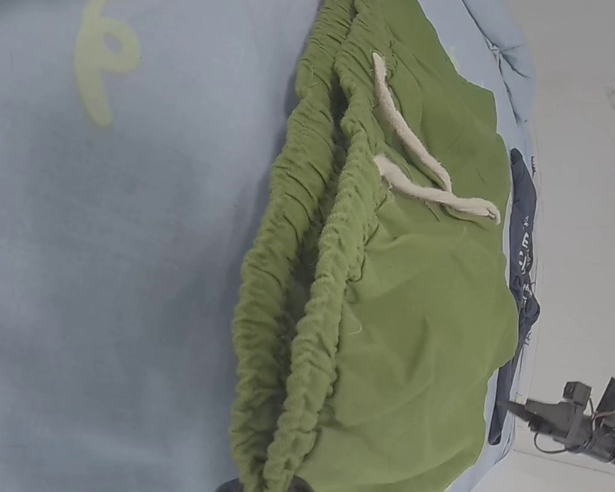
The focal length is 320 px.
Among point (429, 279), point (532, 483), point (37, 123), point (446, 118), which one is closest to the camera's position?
point (37, 123)

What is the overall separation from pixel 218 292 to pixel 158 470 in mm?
70

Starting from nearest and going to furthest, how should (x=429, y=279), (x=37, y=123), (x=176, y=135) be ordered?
(x=37, y=123) < (x=176, y=135) < (x=429, y=279)

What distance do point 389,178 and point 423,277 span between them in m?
0.05

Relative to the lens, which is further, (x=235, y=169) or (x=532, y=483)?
(x=532, y=483)

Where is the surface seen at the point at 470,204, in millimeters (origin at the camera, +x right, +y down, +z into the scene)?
(125, -36, 236)

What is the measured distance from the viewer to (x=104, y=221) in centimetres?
8.4

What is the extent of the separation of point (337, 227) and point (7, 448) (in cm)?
12.5

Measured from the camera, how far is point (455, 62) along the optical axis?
40.0 centimetres

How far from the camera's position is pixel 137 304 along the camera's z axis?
0.09 m

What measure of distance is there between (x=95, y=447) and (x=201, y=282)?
0.07 m

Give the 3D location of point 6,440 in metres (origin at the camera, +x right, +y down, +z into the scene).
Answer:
(-0.084, 0.050, 0.051)

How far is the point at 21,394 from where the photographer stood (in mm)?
58

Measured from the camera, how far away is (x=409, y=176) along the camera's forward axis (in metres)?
0.18

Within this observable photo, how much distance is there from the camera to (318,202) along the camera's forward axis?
120 mm

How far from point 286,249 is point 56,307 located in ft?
0.24

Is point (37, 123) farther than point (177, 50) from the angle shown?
No

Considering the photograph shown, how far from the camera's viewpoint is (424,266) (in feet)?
0.56

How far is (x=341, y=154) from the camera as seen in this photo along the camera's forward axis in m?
0.13

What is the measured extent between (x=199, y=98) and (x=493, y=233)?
0.857 ft

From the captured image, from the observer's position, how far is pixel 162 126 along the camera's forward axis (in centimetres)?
10.1

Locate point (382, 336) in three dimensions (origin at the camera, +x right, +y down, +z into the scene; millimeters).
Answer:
(34, 39, 134)

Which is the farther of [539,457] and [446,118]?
[539,457]
